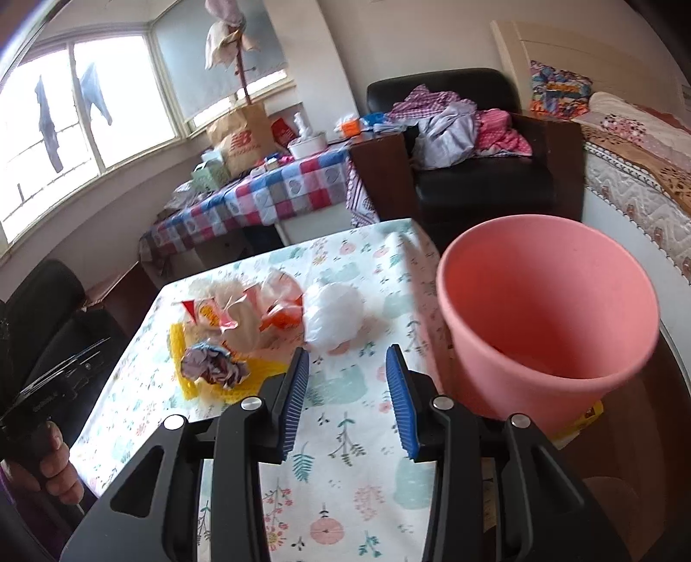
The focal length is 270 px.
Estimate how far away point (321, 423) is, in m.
0.185
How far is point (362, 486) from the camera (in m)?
0.133
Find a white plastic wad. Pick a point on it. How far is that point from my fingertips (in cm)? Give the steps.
Where the fingertips would meet: pixel (349, 358), depth ≈ 12.9 cm
White plastic wad: pixel (332, 313), depth ≈ 22.4 cm
Ahead = object depth − fingertip depth = 22.4 − 12.9 = 9.5 cm
Right of the fingertips ≈ -1.3 cm
Down from the fingertips ≈ -1.3 cm
Straight-line distance = √(ahead² + right² + down²) = √(9.5² + (-1.3)² + (-1.3)²) = 9.7 cm
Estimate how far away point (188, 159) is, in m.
1.523
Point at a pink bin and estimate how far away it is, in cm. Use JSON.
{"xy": [548, 315], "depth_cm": 27.1}
